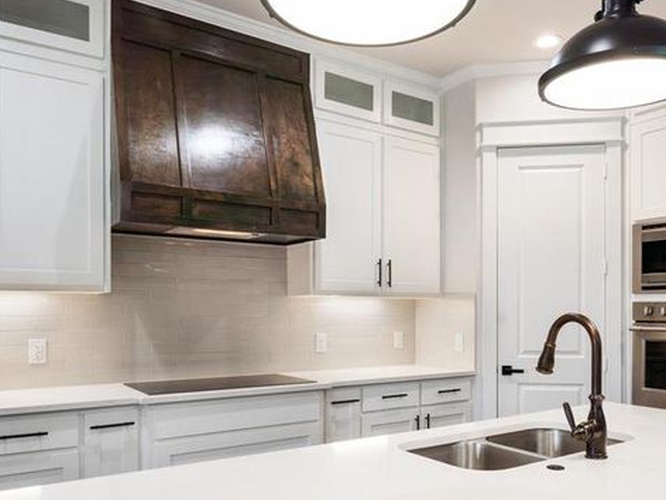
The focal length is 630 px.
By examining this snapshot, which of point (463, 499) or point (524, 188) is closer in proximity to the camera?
point (463, 499)

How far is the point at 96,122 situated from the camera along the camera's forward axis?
2997 mm

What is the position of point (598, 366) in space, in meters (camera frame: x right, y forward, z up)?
(0.74, 1.69, -0.32)

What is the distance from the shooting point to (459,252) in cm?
396

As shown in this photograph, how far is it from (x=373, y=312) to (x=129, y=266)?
5.24 feet

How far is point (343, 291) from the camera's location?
11.9ft

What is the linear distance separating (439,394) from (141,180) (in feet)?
6.66

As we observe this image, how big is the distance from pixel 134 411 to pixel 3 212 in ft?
3.21

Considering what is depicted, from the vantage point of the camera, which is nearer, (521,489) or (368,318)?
(521,489)

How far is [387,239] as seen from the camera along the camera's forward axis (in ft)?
12.6

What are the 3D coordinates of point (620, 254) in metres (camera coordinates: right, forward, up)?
(1.66, 3.55, -0.03)

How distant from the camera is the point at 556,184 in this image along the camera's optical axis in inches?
147

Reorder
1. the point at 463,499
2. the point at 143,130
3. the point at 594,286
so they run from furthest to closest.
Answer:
the point at 594,286 → the point at 143,130 → the point at 463,499

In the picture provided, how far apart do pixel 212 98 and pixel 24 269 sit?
3.79 ft

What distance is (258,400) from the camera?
3.03 metres

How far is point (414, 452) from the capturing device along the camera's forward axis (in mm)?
1750

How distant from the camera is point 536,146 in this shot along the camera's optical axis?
12.5 feet

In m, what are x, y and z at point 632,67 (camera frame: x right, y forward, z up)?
(0.71, 1.49, 0.43)

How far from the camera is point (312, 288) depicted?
3556 mm

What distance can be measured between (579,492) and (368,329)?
2.89 m

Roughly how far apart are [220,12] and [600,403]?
270 cm

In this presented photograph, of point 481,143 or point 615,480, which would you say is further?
point 481,143

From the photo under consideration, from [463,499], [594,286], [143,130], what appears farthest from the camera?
[594,286]
